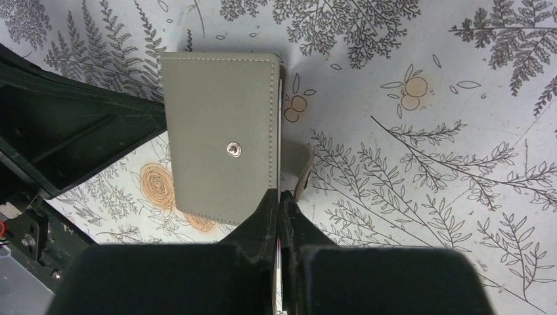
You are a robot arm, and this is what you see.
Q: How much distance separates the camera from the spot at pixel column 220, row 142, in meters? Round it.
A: 0.16 m
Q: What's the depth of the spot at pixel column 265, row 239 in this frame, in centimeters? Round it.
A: 8 cm
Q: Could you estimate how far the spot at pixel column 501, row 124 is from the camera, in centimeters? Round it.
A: 13 cm
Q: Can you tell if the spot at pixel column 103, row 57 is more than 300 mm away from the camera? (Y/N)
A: N
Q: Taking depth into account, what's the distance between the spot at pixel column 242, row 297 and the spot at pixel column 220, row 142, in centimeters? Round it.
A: 13 cm
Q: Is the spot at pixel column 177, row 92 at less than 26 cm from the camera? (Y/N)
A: Y
